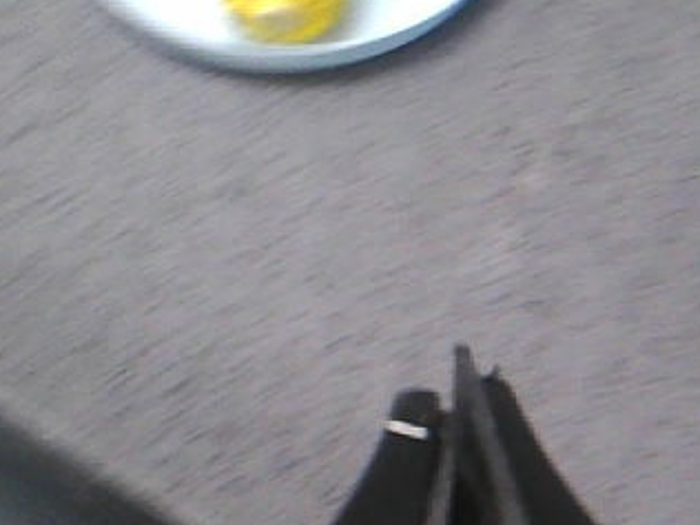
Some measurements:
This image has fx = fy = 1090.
In terms of depth, which comes first from the camera: point (x=176, y=362) or point (x=433, y=450)?
point (x=433, y=450)
Identify whichever of point (x=612, y=461) and point (x=557, y=481) lies farther from the camera.
point (x=612, y=461)
how far between point (x=690, y=291) and point (x=557, y=481)
294mm
Checking: how far is point (x=134, y=191) from my camera right now?
391mm
how much deeper in the frame is point (x=382, y=67) than point (x=690, y=291)
56mm
What is the Euclidean distance between point (x=382, y=67) and point (x=612, y=461)?
178mm
How far are point (x=433, y=450) and point (x=134, y=191) from each other?
307mm
